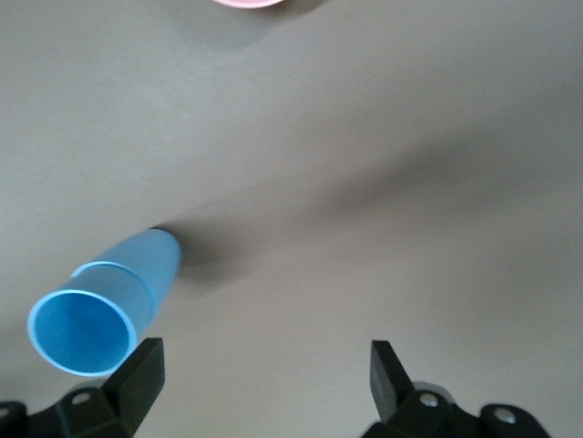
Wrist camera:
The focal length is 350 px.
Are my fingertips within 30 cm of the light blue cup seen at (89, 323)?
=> Yes.
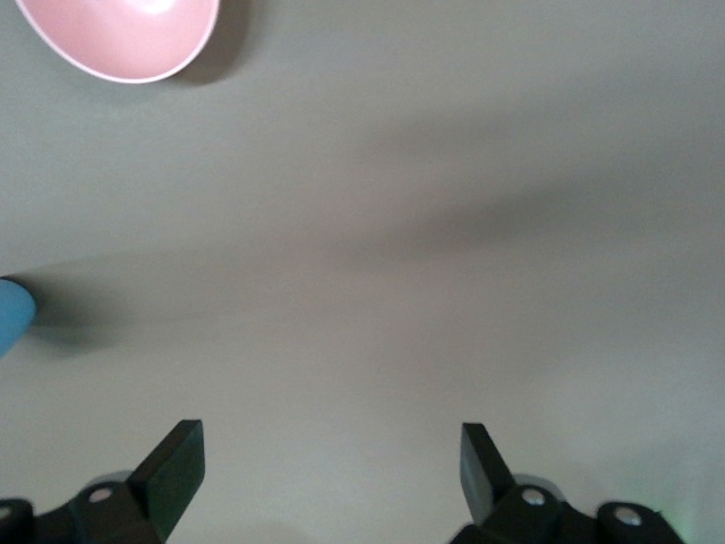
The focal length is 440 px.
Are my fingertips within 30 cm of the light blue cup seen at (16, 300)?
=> No.
